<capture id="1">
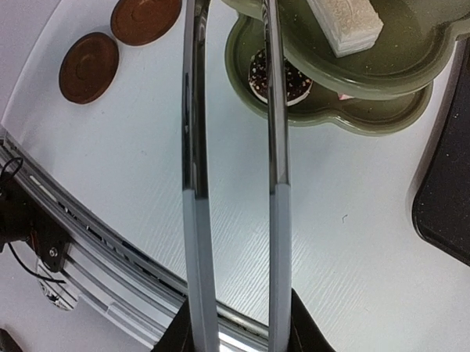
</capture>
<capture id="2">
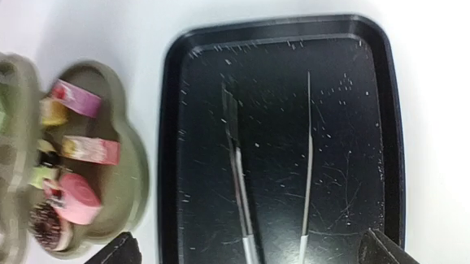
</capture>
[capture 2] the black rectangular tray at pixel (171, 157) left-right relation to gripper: left
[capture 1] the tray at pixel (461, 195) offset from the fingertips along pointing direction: 15.0 cm
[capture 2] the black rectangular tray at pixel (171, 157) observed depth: 28.6 cm
